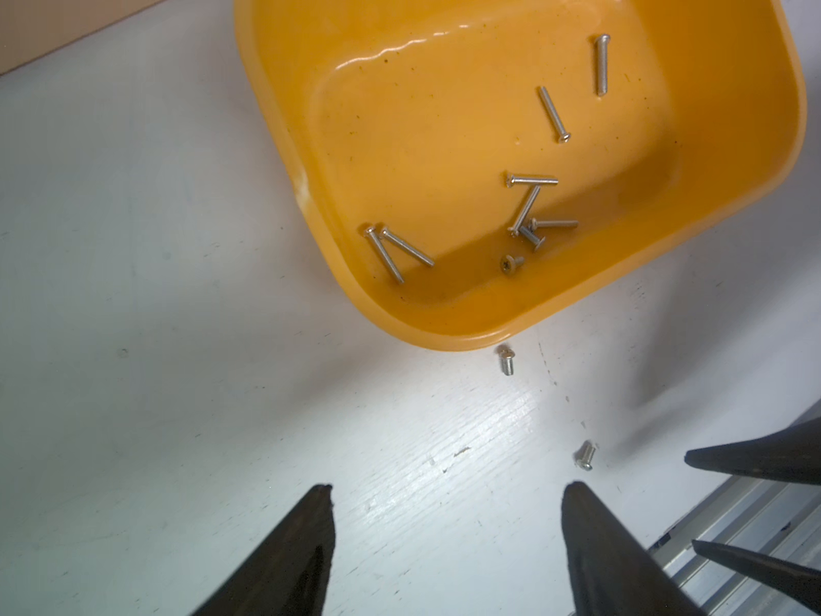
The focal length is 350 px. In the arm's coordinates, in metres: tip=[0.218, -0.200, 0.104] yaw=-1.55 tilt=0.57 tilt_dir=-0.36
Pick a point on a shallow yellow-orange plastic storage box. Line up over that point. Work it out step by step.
Shallow yellow-orange plastic storage box: at (394, 88)
Spot straight below the gripper: (411, 412)
Offset right in the picture ≈ -0.011 m
Offset up in the picture ≈ 0.165 m
Picture right, in the arm's axes = (cos(yaw), sin(yaw)) = (cos(-1.55), sin(-1.55)) = (0.021, -1.000)
Picture up, in the arm's axes = (-sin(yaw), cos(yaw)) = (1.000, 0.021)
Move = offset right × picture right + offset up × picture up = -0.011 × (0.021, -1.000) + 0.165 × (1.000, 0.021) = (0.165, 0.014) m
Target = tip + move = (0.218, -0.200) + (0.165, 0.014) = (0.383, -0.186) m
Length of the move = √(0.165² + 0.014²) = 0.166 m
Lined up already (within 0.02 m)? 0.166 ≥ 0.02, so no
